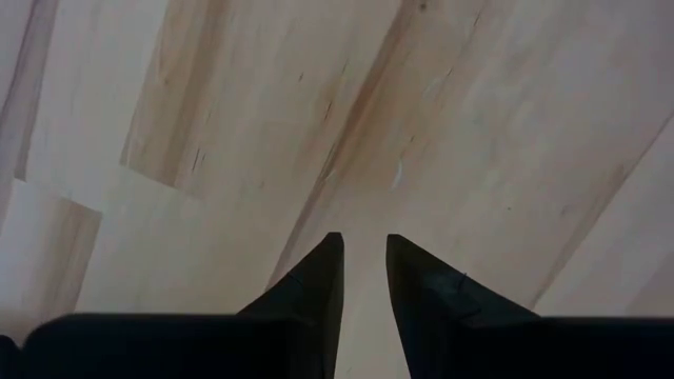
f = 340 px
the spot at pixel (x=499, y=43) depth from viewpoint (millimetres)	151
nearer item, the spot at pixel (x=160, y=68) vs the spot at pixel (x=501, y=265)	spot at pixel (x=160, y=68)
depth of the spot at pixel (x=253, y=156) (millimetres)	165
